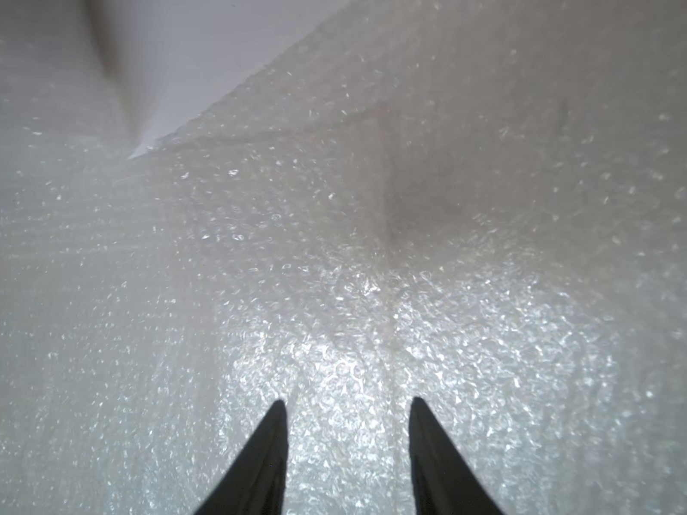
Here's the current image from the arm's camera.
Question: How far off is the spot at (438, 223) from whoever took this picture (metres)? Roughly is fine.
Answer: 0.15

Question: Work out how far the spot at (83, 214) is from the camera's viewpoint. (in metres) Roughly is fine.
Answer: 0.22

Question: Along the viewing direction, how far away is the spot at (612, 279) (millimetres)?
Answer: 136

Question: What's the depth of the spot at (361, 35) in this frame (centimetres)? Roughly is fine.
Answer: 15

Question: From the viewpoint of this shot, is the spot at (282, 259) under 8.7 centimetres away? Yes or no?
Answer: no

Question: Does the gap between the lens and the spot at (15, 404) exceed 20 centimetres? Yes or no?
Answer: yes

